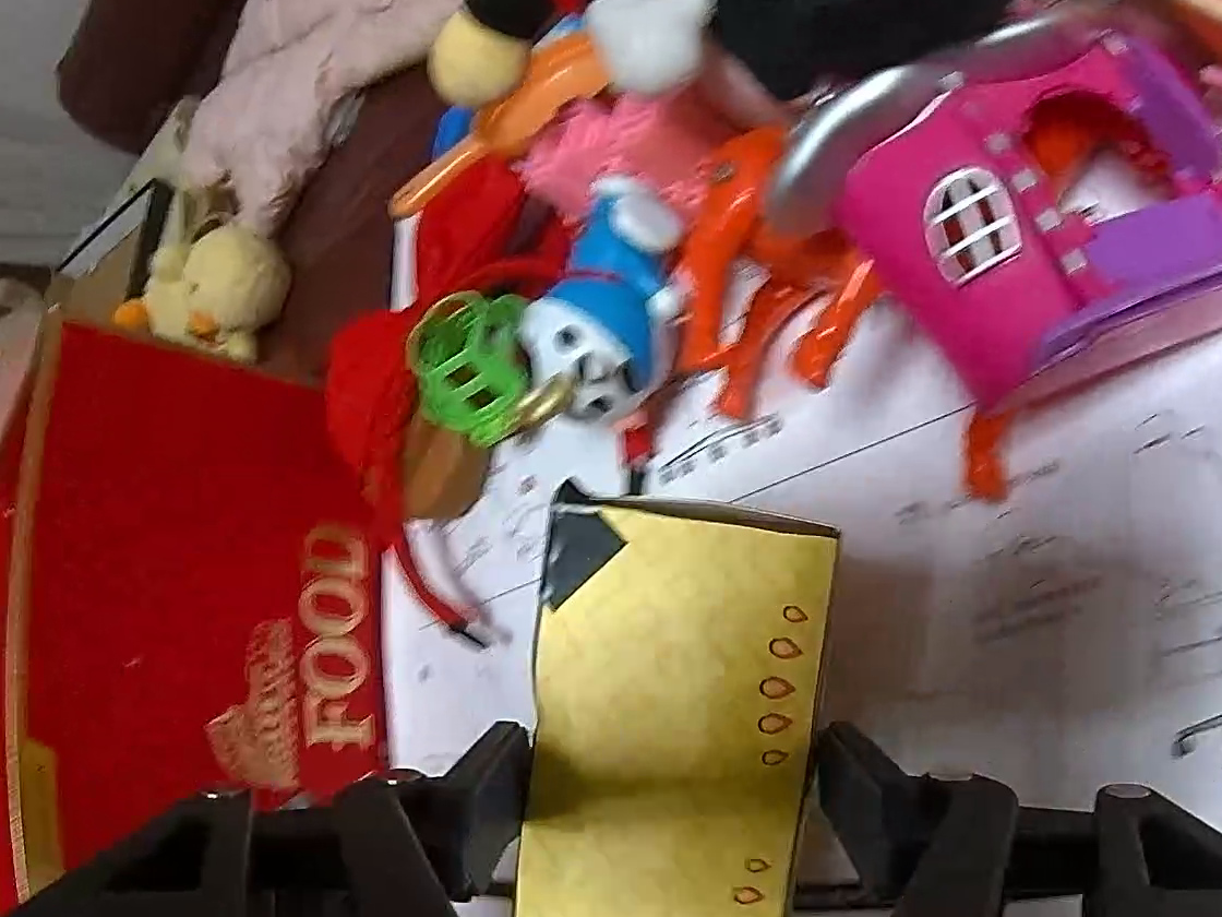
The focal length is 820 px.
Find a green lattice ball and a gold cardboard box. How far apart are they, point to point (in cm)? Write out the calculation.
Green lattice ball: pixel (468, 373), depth ≈ 32.5 cm
Gold cardboard box: pixel (687, 702), depth ≈ 12.6 cm
Difference in the image plane ≈ 12.9 cm
Depth difference = 32.5 - 12.6 = 19.9 cm
Total distance = sqrt(difference in the image plane^2 + depth difference^2) = sqrt(12.9^2 + 19.9^2) = 23.7 cm
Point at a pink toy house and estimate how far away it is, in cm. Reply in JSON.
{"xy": [1059, 241], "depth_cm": 13.7}
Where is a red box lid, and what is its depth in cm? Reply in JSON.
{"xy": [166, 602], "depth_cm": 32.7}
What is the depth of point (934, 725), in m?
0.21
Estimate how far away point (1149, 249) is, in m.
0.13
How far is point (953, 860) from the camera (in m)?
0.08
